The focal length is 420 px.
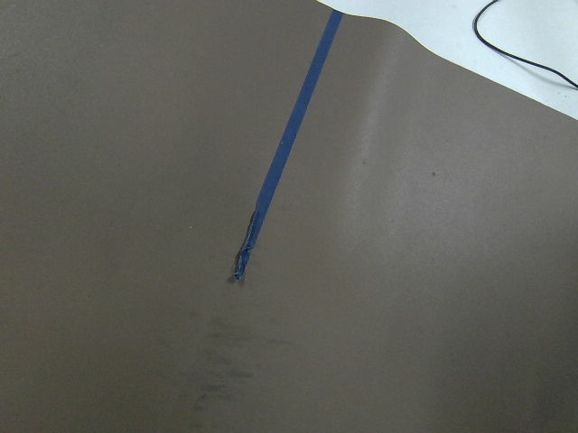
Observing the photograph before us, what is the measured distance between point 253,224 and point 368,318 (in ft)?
0.348

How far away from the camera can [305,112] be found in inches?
13.23

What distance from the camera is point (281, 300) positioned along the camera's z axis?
290 mm

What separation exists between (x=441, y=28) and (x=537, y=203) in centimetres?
29.4

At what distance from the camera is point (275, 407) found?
27.0 cm

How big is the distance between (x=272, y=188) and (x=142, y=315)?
0.125 m

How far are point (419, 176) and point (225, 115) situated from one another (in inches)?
6.37

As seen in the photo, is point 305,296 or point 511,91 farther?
point 511,91

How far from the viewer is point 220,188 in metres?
0.304

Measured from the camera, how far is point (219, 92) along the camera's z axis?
32.5cm

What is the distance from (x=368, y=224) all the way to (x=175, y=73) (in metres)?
0.188

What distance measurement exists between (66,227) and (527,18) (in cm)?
63.2

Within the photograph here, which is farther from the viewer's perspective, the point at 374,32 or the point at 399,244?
the point at 374,32

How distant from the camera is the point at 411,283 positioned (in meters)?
0.313

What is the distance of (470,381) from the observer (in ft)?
0.986

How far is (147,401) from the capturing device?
0.256 meters

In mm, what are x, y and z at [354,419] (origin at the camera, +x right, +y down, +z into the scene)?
(43, 133, 278)

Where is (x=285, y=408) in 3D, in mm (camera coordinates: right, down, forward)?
(-2, 122, 271)

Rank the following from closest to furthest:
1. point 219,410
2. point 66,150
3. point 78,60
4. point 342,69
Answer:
point 219,410 < point 66,150 < point 78,60 < point 342,69

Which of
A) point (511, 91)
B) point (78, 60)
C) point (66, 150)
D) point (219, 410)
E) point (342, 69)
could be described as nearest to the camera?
point (219, 410)

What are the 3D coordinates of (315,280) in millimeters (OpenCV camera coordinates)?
(19, 44, 299)

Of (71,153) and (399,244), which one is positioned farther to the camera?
(399,244)

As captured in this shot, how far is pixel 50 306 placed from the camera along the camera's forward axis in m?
0.260
